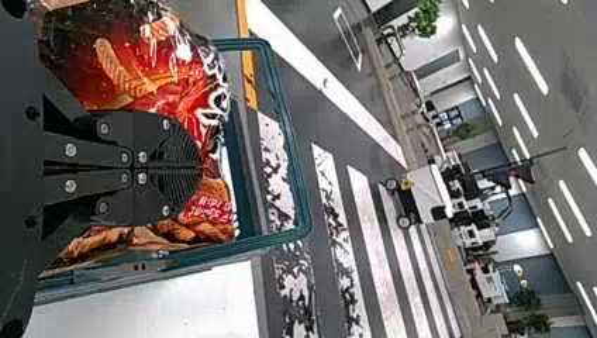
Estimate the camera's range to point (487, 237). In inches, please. It's roughly 328.2 in from the lens.
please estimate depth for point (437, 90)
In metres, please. Estimated at 13.894 m.
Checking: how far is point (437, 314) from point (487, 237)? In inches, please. Approximately 203.4 in.
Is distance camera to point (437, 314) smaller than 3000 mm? nope
